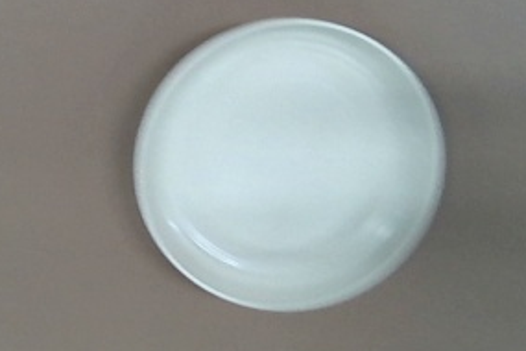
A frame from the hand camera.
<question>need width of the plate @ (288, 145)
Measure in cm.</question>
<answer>20.0cm</answer>
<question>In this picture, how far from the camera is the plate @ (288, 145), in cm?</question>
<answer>47.9cm</answer>
